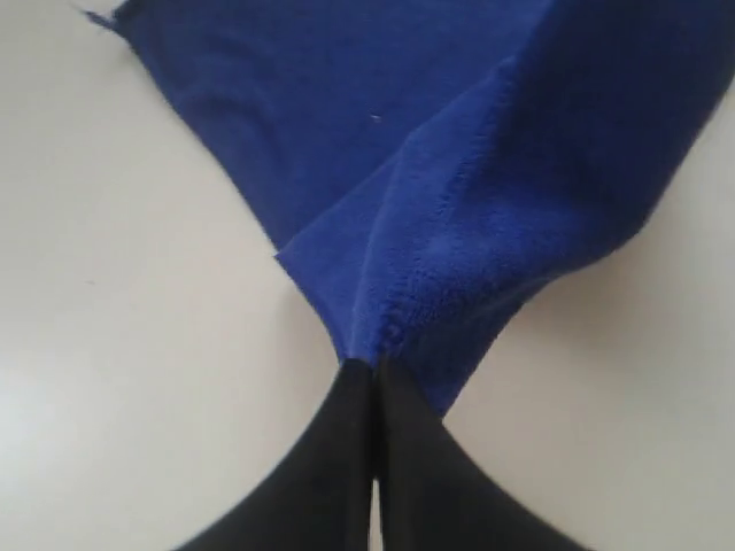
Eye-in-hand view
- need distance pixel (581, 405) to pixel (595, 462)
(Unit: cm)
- 2.8cm
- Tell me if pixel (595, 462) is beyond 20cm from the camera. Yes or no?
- yes
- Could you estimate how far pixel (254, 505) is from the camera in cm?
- 6.8cm
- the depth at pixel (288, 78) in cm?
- 38.4cm
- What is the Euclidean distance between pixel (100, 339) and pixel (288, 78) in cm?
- 20.9cm
